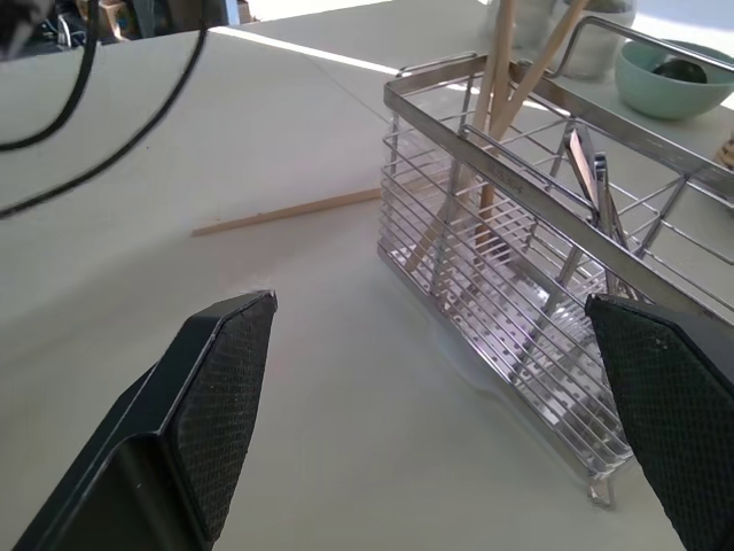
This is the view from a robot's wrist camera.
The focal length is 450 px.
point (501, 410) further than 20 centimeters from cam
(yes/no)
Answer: Yes.
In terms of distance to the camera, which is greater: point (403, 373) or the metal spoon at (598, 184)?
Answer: Point (403, 373).
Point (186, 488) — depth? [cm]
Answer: 6 centimeters.
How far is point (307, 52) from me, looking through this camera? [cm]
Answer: 62 centimeters.
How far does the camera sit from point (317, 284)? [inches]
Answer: 13 inches.
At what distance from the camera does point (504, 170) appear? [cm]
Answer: 20 centimeters.
